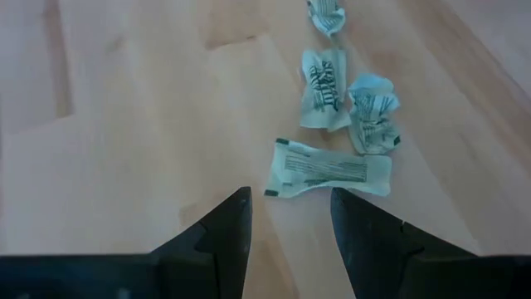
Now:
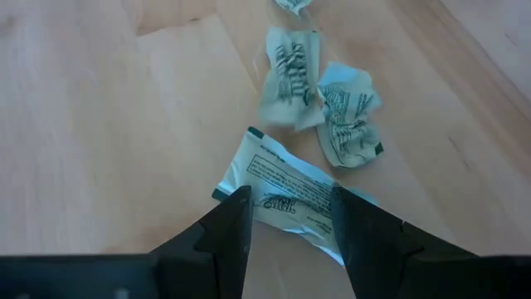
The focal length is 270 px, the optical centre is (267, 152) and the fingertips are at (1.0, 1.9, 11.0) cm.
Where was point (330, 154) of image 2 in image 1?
[357, 144]
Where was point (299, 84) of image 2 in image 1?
[330, 95]
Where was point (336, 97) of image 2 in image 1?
[364, 99]
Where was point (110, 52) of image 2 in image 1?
[187, 63]
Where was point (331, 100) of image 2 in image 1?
[359, 101]
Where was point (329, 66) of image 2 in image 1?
[358, 74]
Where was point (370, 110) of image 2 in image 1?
[391, 109]
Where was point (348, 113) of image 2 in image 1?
[373, 112]
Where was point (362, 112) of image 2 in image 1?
[384, 111]
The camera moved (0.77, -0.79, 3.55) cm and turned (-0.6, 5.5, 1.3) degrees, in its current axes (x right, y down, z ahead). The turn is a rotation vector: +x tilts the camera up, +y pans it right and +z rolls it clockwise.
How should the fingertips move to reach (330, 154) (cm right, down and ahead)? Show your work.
Same point in image 1: (357, 144)
Lens distortion: small
With the camera's turn undone = (357, 144) rotated by (0.6, -5.5, -1.3) degrees = (329, 140)
Shift in y = 140 - 154 = -14 px
Pixels from centre = 140 - 152 = -12 px
Depth = (focal length · move down - pixels from centre · move ahead) / shift = (270 · (-0.79) - (-12) · 3.55) / (-14) = (-213.3 - (-42.6)) / (-14) = -170.7 / (-14) = 12.2 cm
Right of the camera = (x - centre x) · depth / focal length = (330 - 267) · 12.2 / 270 = 2.8 cm
Down from the camera = (y - centre y) · depth / focal length = (154 - 152) · 12.2 / 270 = 0.1 cm
From the fingertips = (right, down, depth) - fingertips = (2.8, 0.1, 12.2) - (1.0, 1.9, 11.0) = (1.8, -1.8, 1.2) cm
Is that point where the fingertips would close? no
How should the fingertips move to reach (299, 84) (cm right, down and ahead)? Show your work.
Same point in image 1: (330, 95)
Lens distortion: small
With the camera's turn undone = (330, 95) rotated by (0.6, -5.5, -1.3) degrees = (302, 92)
Shift in y = 92 - 84 = 8 px, too small to triangulate
Depth by eye ≈ 12.2 cm
Right of the camera = (x - centre x) · depth / focal length = (299 - 267) · 12.2 / 270 = 1.4 cm
Down from the camera = (y - centre y) · depth / focal length = (84 - 152) · 12.2 / 270 = -3.1 cm
From the fingertips = (right, down, depth) - fingertips = (1.4, -3.1, 12.2) - (1.0, 1.9, 11.0) = (0.4, -5.0, 1.2) cm
Is that point where the fingertips would close? no
